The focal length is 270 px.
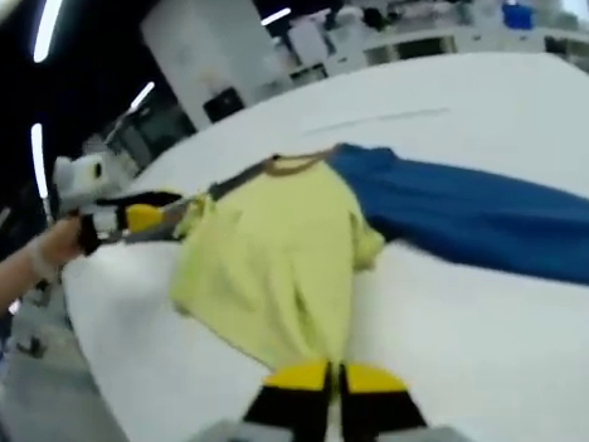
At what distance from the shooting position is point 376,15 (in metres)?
4.25

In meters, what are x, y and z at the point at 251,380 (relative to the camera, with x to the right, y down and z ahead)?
(-0.037, 0.120, 0.173)

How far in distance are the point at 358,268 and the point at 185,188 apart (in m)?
0.57

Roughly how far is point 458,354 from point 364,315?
0.239 feet

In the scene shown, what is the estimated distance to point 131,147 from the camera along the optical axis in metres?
5.10

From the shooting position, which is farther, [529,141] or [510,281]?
[529,141]

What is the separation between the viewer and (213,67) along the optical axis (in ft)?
7.96

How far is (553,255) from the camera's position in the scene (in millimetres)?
121

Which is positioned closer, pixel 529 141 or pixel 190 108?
pixel 529 141

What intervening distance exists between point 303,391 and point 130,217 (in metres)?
0.30

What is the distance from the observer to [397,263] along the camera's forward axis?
0.637ft

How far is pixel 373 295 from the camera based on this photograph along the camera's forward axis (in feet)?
0.60

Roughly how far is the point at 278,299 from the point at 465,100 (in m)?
0.45

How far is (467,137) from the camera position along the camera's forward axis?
27.6cm

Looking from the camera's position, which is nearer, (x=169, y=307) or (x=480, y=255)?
(x=480, y=255)

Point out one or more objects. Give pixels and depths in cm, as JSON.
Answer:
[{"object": "blue sleeve", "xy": [507, 227], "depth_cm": 15.7}]

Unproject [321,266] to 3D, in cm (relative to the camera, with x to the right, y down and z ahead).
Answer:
(1.9, 3.1, 18.1)

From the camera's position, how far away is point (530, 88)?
311 millimetres
